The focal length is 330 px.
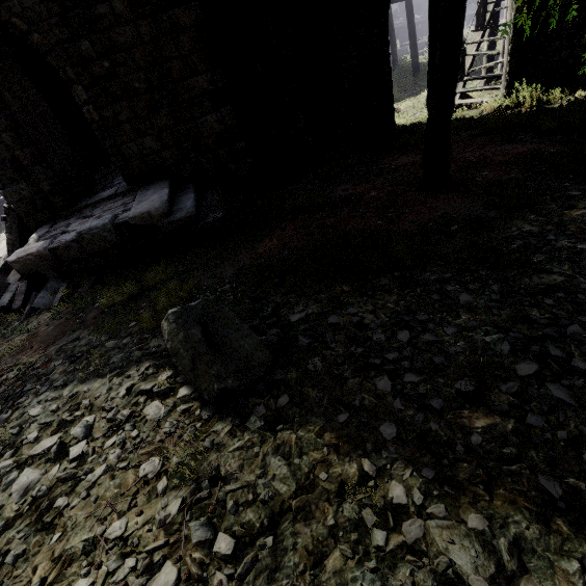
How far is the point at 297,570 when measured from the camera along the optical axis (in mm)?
2031

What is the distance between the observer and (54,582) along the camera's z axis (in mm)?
2321

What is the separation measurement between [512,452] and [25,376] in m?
5.88

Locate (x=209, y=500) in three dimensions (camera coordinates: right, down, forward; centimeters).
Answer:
(-64, 159, 254)

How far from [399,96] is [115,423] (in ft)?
67.3

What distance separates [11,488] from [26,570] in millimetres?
902

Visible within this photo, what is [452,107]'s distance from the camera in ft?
18.4

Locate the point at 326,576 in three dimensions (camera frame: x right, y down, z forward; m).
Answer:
(0.20, 1.71, 1.97)

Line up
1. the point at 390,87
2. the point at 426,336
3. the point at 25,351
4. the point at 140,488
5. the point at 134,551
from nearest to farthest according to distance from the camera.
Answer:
the point at 134,551 → the point at 140,488 → the point at 426,336 → the point at 25,351 → the point at 390,87

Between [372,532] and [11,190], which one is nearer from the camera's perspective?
[372,532]

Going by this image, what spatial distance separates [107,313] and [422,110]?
15.9 m

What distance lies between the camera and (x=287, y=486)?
97.4 inches

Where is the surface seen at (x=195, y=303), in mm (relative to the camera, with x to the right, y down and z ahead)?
(-998, 117, 3435)

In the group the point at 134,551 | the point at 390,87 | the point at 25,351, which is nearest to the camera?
the point at 134,551

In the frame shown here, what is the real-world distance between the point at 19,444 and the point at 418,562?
4.05m

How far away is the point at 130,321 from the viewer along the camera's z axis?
5302 mm

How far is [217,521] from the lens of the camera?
7.85 feet

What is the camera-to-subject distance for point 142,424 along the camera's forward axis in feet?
11.1

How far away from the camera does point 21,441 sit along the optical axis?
11.9 ft

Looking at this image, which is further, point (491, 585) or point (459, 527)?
point (459, 527)

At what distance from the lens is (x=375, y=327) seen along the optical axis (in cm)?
369

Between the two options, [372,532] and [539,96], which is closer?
[372,532]

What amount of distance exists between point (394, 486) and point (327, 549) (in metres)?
0.59
